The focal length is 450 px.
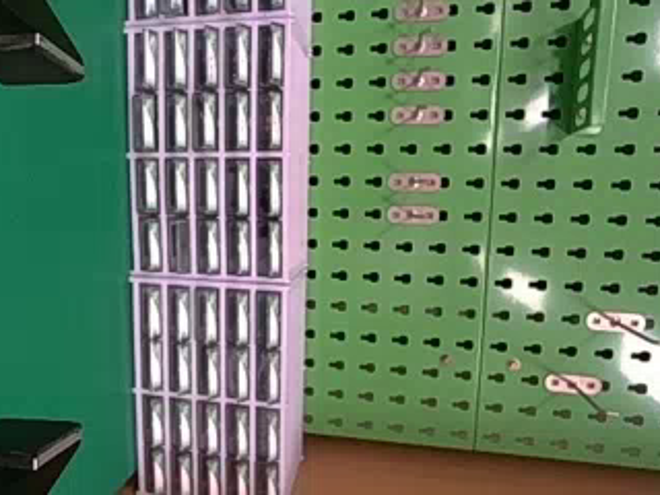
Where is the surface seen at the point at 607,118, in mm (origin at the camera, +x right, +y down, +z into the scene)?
(391, -182, 654)

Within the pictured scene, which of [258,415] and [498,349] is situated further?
[498,349]

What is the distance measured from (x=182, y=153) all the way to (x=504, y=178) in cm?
46.2

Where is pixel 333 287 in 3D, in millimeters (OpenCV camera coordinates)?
(3, 66, 725)

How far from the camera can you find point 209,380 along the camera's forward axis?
59.6 cm

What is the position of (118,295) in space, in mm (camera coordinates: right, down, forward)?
(-284, 65, 578)

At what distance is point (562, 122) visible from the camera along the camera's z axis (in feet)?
2.154

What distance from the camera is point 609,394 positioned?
688 millimetres

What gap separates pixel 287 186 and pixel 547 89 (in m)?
0.403

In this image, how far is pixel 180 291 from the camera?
1.934 ft

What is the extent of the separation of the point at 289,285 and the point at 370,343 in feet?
0.706

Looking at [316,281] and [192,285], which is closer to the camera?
[192,285]

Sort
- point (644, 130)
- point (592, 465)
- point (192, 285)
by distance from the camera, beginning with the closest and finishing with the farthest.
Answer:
point (192, 285) < point (644, 130) < point (592, 465)

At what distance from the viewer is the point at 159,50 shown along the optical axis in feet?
1.833

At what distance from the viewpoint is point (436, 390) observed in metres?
0.722

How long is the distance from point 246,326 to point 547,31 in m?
0.588

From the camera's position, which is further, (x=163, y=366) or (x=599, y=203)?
(x=599, y=203)

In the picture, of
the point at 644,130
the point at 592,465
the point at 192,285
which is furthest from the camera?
the point at 592,465

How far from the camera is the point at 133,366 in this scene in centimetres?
61.2

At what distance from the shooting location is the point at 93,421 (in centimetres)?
53.0

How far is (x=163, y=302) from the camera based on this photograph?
59.1 centimetres

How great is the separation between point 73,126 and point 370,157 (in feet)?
1.347

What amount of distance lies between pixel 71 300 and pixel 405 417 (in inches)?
20.91
